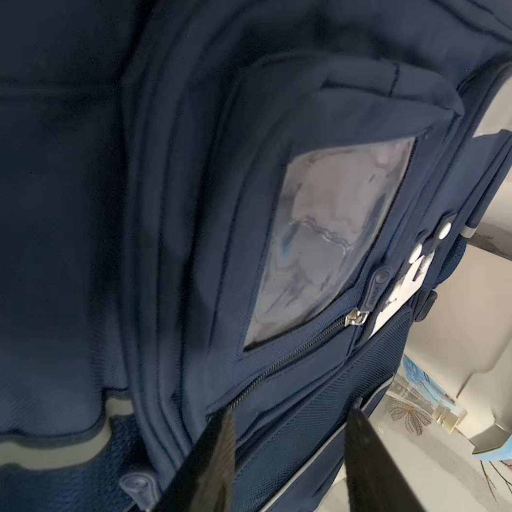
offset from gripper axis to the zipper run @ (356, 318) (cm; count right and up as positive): 4.5, -3.9
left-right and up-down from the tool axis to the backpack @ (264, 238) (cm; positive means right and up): -0.5, 4.3
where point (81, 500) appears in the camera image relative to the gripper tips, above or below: below
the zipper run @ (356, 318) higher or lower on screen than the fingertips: higher
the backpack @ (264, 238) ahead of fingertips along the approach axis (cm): 2.8
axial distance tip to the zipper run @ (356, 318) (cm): 9.2
